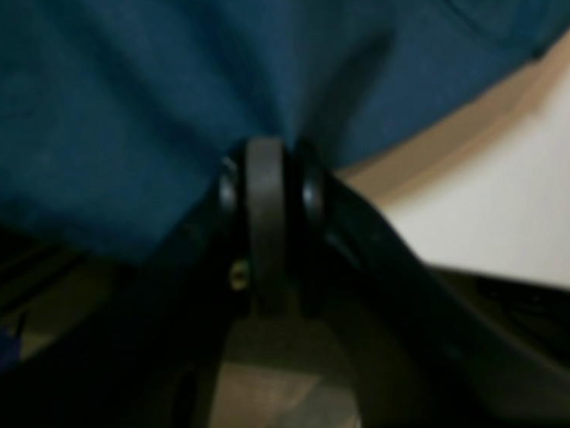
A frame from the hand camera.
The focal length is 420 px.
the surface at column 123, row 216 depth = 12 cm
extra camera distance the surface at column 303, row 422 compared to the surface at column 89, row 33 = 90 cm
distance camera to the surface at column 507, row 249 = 15 cm
range to the surface at column 467, row 56 = 12 cm
range to the surface at column 511, row 206 = 14 cm
distance camera to the surface at column 88, row 159 = 12 cm
real distance the surface at column 507, row 249 to the surface at column 303, row 422 = 100 cm
Euclidean distance the surface at column 88, row 159 to the surface at column 467, row 56 = 12 cm
